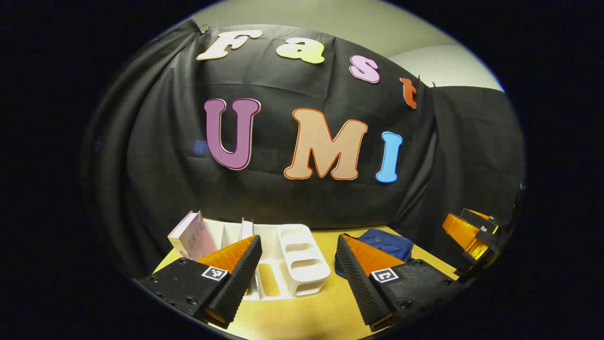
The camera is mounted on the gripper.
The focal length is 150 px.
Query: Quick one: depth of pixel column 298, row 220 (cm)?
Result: It's roughly 69.8 centimetres from the lens.
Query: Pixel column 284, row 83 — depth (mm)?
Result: 492 millimetres from the camera.
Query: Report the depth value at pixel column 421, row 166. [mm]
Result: 793 millimetres, roughly.
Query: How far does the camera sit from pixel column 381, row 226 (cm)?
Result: It's roughly 84.7 centimetres from the lens.
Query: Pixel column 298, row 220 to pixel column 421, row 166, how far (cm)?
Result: approx 88.7 centimetres
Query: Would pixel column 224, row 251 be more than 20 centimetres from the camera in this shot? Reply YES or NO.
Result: NO.
